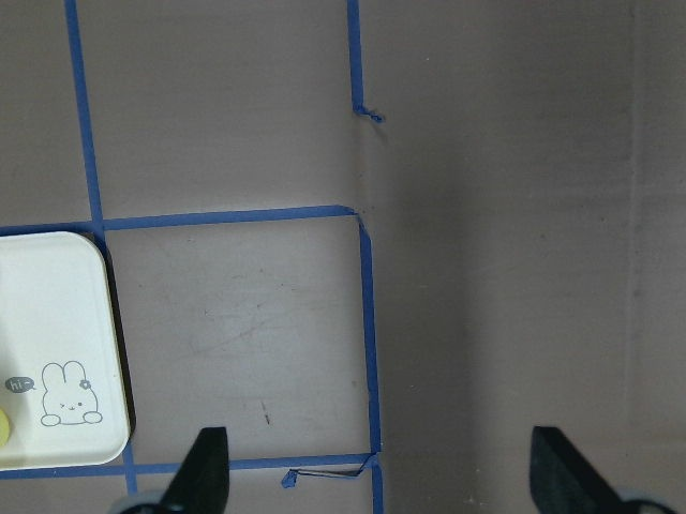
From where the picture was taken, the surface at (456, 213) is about 44.5 cm away.
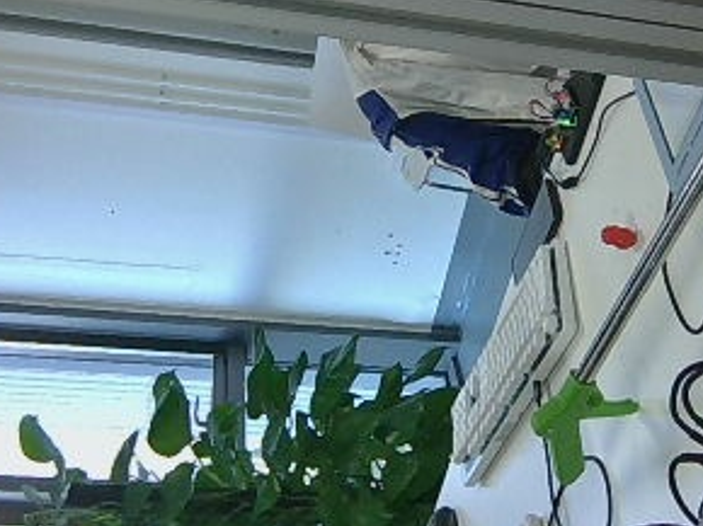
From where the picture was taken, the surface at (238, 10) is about 50.5 cm away.
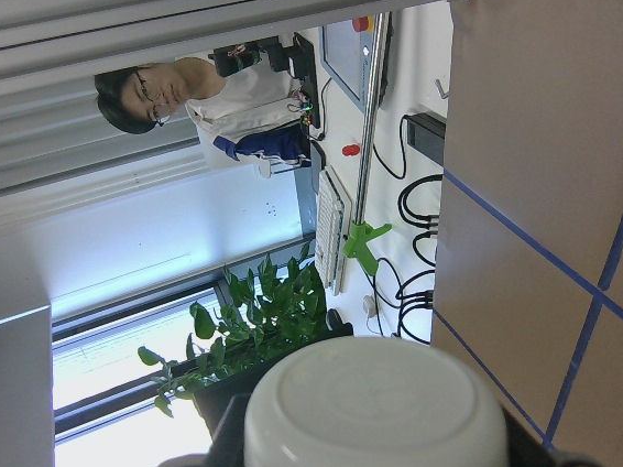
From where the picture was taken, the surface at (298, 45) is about 111.3 cm away.
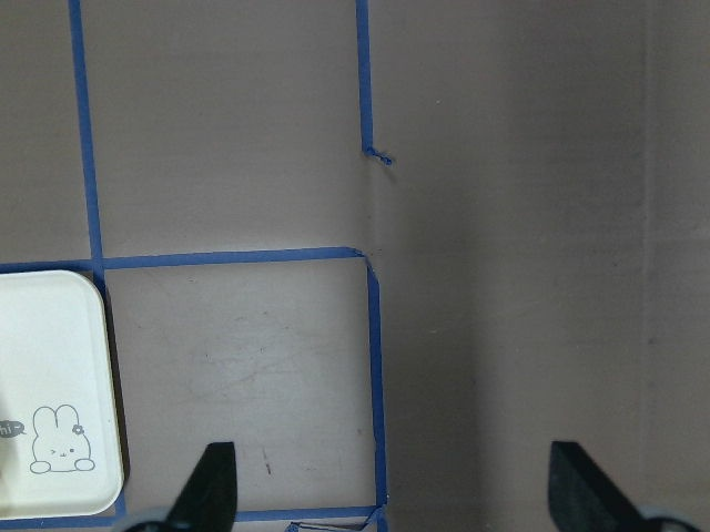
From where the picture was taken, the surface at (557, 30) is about 43.0 cm away.
